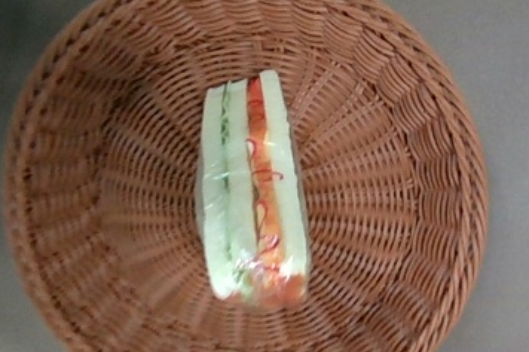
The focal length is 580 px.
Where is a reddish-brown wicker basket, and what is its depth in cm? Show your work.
Location: (104, 128)
Endpoints: (5, 194), (486, 194)
Span in the image = 486 - 5 = 481 px
Actual span ≈ 28.7 cm
Distance = focal length * actual span / span in the image = 580 * 28.7 / 481 = 34.6 cm
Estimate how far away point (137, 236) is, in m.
0.384
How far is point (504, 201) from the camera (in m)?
0.388
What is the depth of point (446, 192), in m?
0.351
